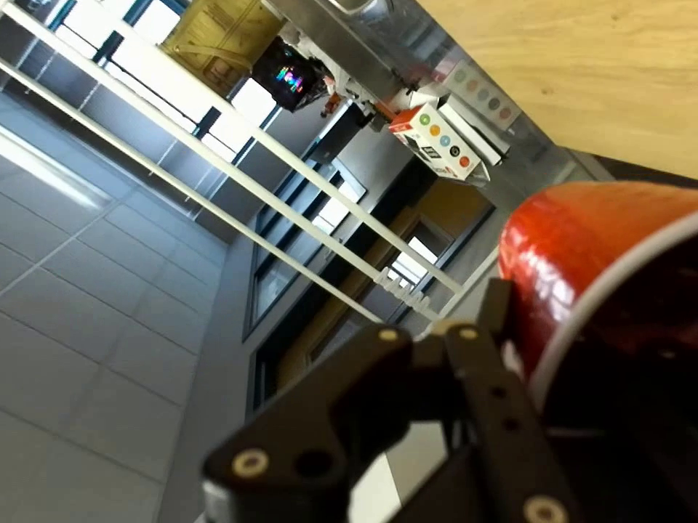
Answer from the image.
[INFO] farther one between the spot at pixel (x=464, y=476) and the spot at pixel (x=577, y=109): the spot at pixel (x=577, y=109)
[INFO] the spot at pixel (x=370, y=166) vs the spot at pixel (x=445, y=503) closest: the spot at pixel (x=445, y=503)
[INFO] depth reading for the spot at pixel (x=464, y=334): 12.8 cm
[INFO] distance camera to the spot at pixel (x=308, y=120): 468.4 cm
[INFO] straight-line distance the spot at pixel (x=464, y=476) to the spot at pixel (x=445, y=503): 0.6 cm
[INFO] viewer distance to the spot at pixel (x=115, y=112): 458.7 cm
